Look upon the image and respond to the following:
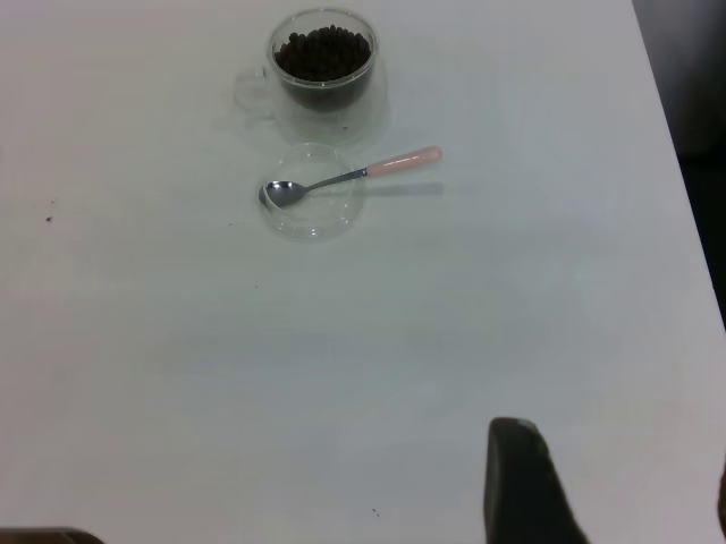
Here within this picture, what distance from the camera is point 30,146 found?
601 mm

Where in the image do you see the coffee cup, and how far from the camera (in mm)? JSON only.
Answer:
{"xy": [323, 68], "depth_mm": 549}

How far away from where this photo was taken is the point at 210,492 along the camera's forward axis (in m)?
0.455

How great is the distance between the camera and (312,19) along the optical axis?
56.1cm

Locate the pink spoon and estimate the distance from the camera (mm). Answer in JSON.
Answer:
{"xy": [353, 175], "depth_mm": 564}

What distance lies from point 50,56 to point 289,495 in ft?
1.549

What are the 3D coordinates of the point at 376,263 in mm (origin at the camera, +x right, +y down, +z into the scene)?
(15, -11, 533)

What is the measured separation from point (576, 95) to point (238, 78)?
30.1cm

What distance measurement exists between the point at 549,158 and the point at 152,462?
387 millimetres

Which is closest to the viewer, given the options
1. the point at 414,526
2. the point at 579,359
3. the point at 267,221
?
the point at 414,526

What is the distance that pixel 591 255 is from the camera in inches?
20.83

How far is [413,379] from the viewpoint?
0.487 m

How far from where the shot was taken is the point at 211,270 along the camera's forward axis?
535mm

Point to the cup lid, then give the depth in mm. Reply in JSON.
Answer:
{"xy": [312, 209], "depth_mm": 559}

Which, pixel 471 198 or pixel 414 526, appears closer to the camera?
pixel 414 526

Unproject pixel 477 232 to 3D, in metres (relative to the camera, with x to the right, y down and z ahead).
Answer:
(0.094, -0.035, 0.543)

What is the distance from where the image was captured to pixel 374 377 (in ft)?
1.600

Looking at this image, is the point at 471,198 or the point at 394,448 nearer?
the point at 394,448

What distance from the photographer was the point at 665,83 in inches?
40.04

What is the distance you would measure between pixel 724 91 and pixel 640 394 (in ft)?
2.362
